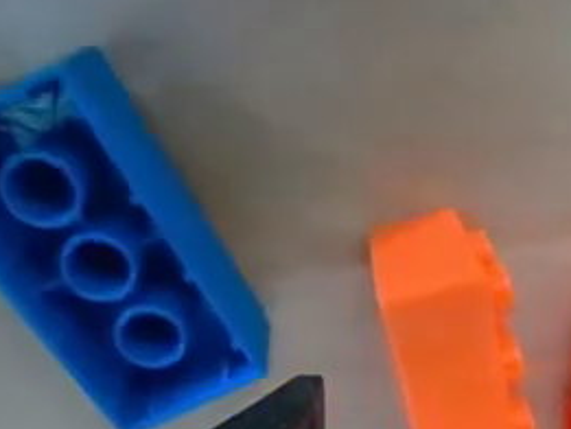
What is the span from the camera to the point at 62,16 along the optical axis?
14.0 cm

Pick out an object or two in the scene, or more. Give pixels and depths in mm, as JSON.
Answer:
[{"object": "blue block", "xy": [77, 235], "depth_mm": 133}]

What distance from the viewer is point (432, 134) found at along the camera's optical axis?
0.468 feet

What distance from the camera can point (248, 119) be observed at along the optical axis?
0.473 feet

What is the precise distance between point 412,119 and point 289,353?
0.061 meters

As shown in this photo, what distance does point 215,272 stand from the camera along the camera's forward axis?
0.138 m

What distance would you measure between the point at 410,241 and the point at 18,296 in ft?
0.237

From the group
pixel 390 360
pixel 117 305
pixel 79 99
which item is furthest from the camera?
pixel 390 360

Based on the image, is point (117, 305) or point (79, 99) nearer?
point (79, 99)

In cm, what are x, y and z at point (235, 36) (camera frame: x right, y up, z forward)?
(-0.8, 3.3, 13.8)

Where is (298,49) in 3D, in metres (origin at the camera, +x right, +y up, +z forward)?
(0.003, 0.031, 0.138)

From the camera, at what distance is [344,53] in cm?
13.8

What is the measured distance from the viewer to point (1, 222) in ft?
0.440

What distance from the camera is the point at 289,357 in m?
0.165

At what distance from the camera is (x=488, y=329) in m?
0.123

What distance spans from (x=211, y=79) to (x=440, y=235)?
0.053 metres

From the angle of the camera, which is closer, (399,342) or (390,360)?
(399,342)
